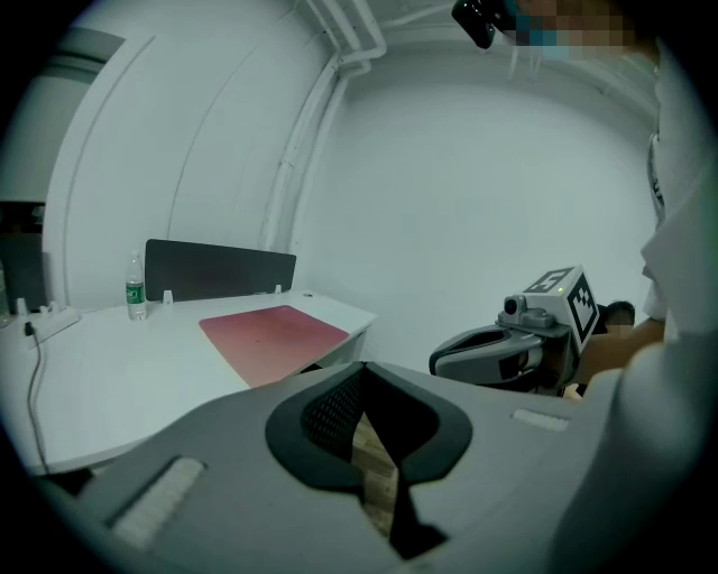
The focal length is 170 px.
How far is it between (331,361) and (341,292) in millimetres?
581

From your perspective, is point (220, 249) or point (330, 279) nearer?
point (220, 249)

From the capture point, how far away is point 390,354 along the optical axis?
1054 mm

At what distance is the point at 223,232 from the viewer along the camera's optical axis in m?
0.71

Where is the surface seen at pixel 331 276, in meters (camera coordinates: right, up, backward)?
(-0.210, 0.060, -1.214)

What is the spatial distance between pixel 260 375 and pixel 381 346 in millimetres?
846

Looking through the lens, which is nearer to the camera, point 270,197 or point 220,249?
point 220,249

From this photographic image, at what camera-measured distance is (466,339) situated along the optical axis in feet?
0.53

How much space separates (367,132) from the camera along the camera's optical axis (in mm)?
1066

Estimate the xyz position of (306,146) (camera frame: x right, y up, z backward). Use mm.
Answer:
(-380, 982, -973)

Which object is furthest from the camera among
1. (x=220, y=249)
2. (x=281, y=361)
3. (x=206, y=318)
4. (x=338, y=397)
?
(x=220, y=249)

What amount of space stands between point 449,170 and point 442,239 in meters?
0.46

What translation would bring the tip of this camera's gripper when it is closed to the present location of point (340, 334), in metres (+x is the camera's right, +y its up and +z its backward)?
(-0.090, -0.153, -0.565)

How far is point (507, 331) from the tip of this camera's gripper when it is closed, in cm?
15.2

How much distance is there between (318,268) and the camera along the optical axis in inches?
49.70

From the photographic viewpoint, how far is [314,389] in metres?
0.07

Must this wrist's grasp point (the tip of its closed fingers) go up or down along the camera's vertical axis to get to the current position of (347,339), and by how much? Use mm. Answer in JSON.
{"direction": "down", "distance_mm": 171}

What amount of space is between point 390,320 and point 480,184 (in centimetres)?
102.1

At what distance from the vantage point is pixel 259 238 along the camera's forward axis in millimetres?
916

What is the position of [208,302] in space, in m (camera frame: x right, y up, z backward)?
(-0.686, -0.080, -0.609)

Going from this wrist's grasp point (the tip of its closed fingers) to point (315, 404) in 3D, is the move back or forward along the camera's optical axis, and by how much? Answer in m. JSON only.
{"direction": "back", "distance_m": 0.051}

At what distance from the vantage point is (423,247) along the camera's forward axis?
0.97 m

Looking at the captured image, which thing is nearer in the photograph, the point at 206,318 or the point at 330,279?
the point at 206,318

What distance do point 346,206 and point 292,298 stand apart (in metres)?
0.74

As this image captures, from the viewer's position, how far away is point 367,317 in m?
0.95

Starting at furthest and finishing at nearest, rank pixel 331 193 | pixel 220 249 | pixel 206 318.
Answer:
pixel 331 193
pixel 220 249
pixel 206 318

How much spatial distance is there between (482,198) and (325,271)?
45.13 inches
